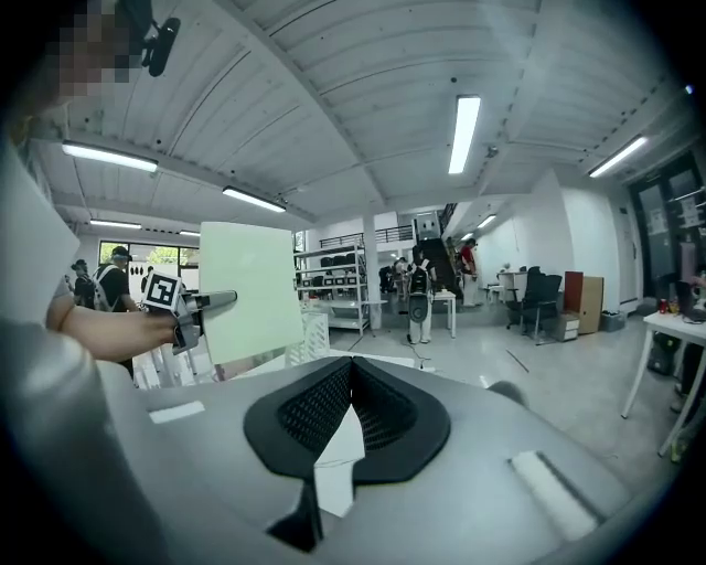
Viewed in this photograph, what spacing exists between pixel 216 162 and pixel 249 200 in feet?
2.532

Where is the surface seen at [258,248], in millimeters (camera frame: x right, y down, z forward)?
(-238, -65, 385)

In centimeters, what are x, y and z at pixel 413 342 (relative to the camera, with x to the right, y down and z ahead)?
(100.9, 115.7, 263.3)

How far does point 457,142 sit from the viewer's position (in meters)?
1.295

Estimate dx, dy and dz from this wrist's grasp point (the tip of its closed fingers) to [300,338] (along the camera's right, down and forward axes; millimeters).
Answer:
(-136, 119, 316)

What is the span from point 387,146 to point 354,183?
1.092 m

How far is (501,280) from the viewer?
11.637ft

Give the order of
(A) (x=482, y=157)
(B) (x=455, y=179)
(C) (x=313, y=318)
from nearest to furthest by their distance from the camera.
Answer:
(C) (x=313, y=318) → (A) (x=482, y=157) → (B) (x=455, y=179)

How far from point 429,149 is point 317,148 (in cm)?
153.3

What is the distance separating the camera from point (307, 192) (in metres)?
3.080

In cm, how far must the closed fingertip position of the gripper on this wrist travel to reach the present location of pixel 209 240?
38.9

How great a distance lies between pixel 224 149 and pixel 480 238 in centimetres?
742.1

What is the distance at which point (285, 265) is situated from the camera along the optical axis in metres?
0.433

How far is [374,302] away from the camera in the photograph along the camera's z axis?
3.535 meters

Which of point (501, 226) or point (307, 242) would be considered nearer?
point (501, 226)

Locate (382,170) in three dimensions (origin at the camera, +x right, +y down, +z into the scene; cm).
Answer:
(48.0, -175.0, 252.7)

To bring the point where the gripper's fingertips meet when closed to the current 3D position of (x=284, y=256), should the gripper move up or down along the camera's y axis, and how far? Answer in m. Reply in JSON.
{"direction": "up", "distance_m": 0.102}

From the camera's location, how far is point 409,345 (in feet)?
8.376

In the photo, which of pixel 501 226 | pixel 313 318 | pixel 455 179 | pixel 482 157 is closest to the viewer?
pixel 313 318

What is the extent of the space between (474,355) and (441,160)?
297.4 centimetres

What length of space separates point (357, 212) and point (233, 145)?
287.2cm

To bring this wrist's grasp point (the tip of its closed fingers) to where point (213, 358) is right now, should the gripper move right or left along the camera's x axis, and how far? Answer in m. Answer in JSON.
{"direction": "left", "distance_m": 0.292}

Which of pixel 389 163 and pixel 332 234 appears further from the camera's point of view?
pixel 332 234

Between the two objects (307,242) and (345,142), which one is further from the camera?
(307,242)

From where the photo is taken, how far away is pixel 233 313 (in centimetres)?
32.2

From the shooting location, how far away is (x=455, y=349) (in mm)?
2193

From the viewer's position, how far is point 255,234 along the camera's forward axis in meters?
0.381
